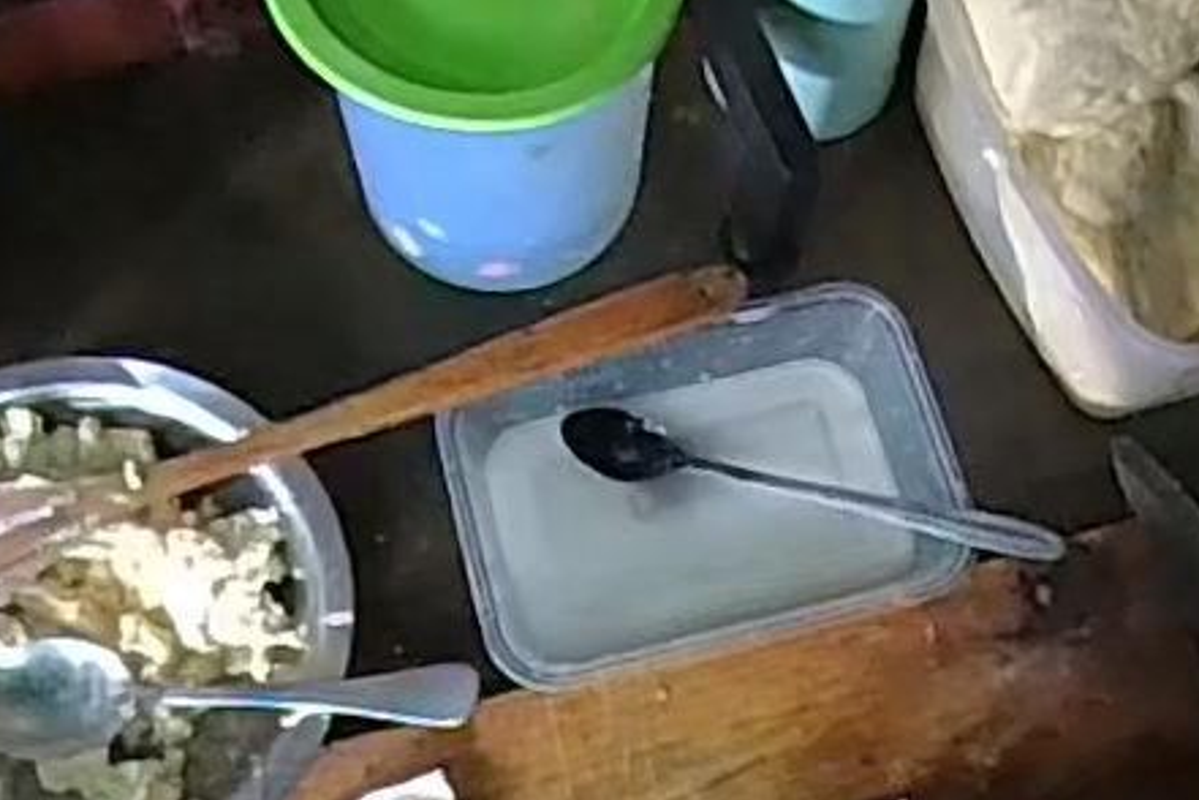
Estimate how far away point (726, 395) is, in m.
0.541
